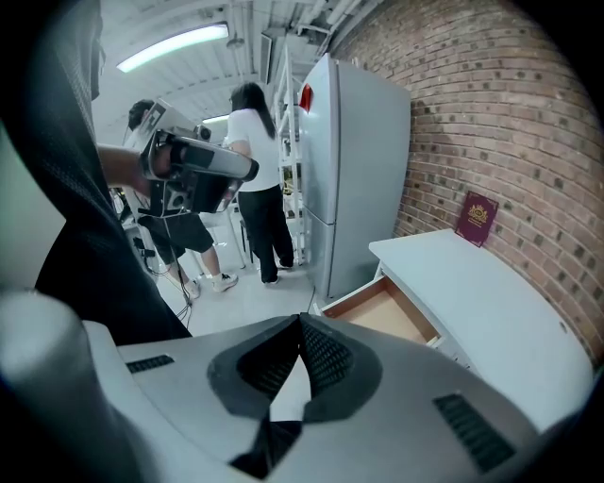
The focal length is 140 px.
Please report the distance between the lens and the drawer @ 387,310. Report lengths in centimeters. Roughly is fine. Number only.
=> 49
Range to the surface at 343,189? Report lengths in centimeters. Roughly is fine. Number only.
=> 66
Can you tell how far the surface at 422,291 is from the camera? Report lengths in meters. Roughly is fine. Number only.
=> 0.29
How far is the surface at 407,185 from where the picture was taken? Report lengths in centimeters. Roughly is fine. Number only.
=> 77
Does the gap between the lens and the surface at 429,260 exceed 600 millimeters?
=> no
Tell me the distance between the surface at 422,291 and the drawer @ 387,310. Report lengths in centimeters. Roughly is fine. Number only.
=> 25
